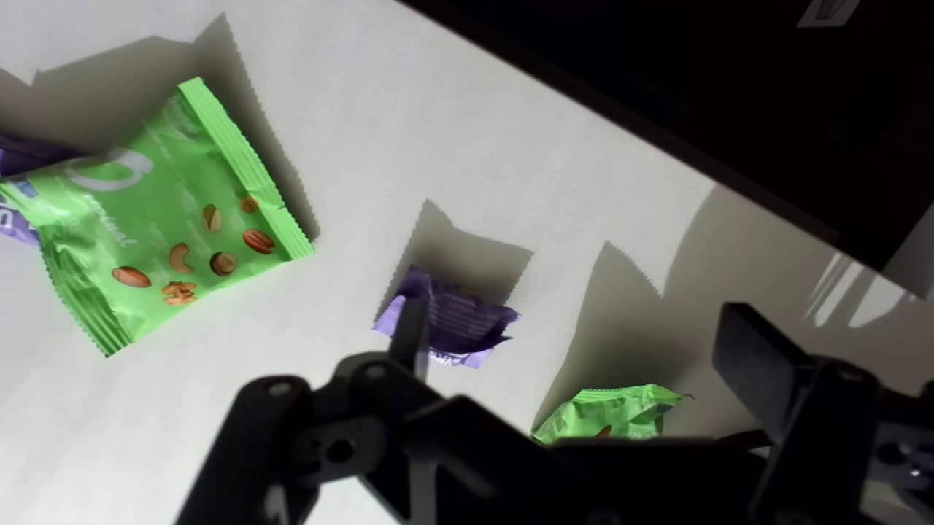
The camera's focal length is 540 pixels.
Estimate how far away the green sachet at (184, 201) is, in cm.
21.5
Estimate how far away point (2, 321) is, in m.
0.250
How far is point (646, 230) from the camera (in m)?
0.295
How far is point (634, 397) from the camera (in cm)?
31.0
